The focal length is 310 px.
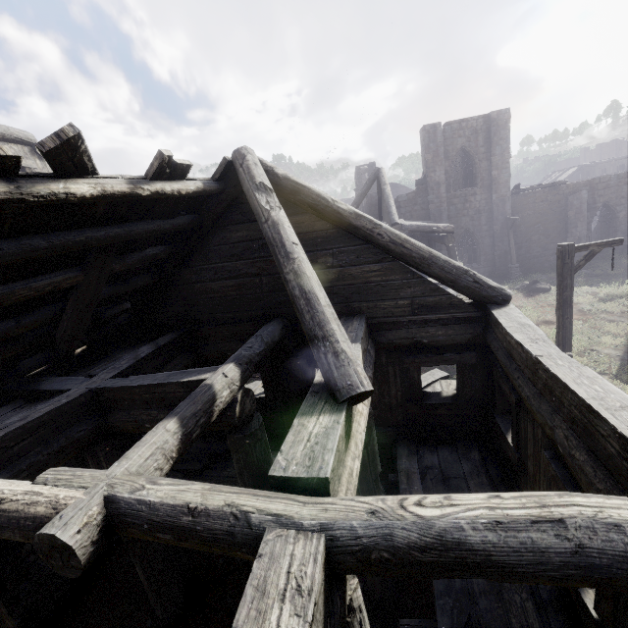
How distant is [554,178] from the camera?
1973 inches

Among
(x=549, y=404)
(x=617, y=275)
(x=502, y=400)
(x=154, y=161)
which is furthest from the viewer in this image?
(x=617, y=275)

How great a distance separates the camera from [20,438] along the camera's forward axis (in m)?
3.82

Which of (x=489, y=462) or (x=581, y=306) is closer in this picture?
(x=489, y=462)

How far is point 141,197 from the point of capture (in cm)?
405

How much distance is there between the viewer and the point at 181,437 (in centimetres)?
321

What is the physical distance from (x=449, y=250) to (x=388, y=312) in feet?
36.5

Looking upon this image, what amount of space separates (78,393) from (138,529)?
3100 mm

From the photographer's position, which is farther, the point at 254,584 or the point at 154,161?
the point at 154,161

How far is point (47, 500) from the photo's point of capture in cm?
245

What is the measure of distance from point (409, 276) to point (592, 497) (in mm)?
4324

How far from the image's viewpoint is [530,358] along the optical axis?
12.7 ft

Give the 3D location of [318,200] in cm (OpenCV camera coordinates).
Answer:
(8, -200, 555)

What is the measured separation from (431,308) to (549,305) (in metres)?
15.5

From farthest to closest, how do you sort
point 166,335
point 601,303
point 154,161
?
1. point 601,303
2. point 166,335
3. point 154,161

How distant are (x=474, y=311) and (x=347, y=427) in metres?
3.73

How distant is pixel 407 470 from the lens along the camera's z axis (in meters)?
6.16

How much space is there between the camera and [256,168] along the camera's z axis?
203 inches

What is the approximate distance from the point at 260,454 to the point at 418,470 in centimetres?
337

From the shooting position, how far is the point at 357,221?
18.1ft

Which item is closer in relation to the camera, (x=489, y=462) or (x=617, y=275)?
(x=489, y=462)

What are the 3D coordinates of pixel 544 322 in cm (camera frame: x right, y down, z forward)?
(1154, 42, 1574)

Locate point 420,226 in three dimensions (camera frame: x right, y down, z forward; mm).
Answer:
(5142, -4241, 15164)
